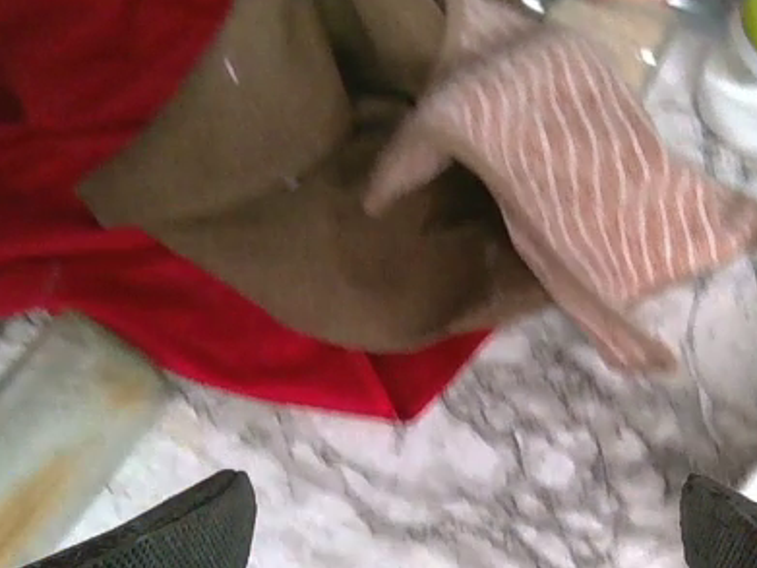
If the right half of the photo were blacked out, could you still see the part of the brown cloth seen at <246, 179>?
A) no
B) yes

B)

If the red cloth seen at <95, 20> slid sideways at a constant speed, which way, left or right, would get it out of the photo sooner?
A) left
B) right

A)

